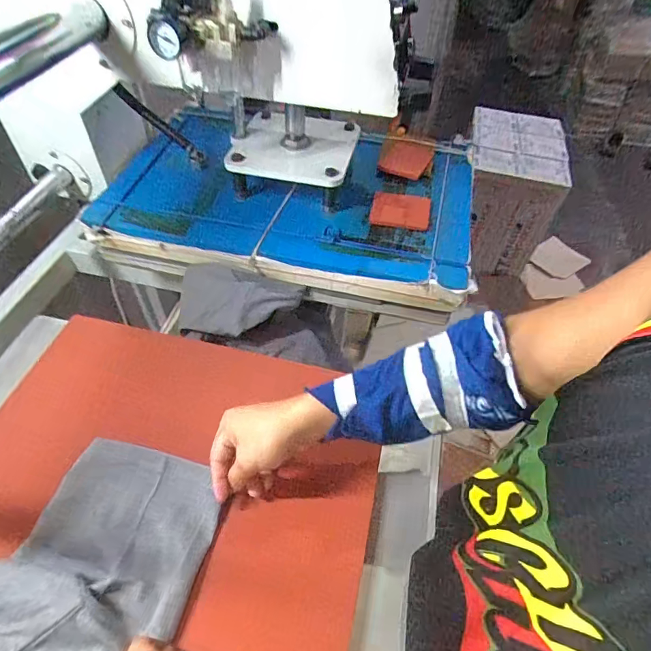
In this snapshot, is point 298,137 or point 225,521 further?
point 298,137

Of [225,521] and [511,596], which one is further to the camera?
[225,521]

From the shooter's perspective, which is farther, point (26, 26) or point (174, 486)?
point (26, 26)

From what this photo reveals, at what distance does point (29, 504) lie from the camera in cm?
47.0

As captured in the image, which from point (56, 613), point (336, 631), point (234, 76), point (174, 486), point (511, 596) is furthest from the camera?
point (234, 76)

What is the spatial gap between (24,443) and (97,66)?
529mm

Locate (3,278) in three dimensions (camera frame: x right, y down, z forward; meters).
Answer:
(-0.602, -0.088, 0.813)

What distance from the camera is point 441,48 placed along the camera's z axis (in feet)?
7.487

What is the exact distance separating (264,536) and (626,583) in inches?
13.92

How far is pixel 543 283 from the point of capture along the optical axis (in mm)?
2175

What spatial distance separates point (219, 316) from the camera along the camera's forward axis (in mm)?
632

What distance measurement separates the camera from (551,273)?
7.220 feet

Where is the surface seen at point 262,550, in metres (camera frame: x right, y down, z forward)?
(-0.066, 0.233, 0.449)

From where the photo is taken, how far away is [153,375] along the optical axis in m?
0.563

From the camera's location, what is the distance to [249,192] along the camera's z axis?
719 millimetres

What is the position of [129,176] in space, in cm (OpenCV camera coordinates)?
(-33.5, -25.5, 75.4)

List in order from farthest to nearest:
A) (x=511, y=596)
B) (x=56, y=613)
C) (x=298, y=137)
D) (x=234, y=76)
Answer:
(x=298, y=137) > (x=234, y=76) > (x=56, y=613) > (x=511, y=596)

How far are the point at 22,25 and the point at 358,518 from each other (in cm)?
79.0

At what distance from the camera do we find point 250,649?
15.55 inches

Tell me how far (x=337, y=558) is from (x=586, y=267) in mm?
2305

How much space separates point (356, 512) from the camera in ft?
1.558

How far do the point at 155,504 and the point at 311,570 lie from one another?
0.177 metres

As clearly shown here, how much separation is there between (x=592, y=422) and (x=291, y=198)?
1.862 ft
